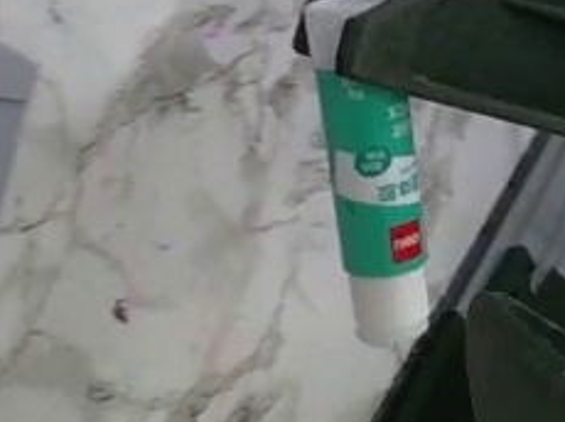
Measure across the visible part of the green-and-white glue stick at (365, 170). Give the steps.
Physical size ~ 1.9 cm
Edges: (329, 176), (417, 163)
Size in pixels = sqrt((417 - 329)**2 + (176 - 163)**2) = 89 px
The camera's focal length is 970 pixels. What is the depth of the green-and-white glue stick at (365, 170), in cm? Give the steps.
Depth = focal length * physical size / size in pixels = 970 * 1.9 / 89 = 20.7 cm
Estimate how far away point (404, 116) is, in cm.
20.5
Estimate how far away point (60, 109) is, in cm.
38.4
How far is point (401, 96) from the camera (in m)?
0.205
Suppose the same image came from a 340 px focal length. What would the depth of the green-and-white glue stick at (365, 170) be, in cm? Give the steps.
Depth = focal length * physical size / size in pixels = 340 * 1.9 / 89 = 7.3 cm
